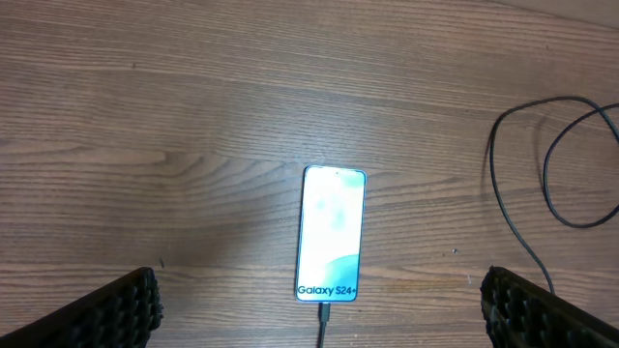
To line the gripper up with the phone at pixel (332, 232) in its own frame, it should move 2.6 centimeters to the right and 15.3 centimeters down.
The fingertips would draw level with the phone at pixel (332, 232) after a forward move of 23.3 centimeters.
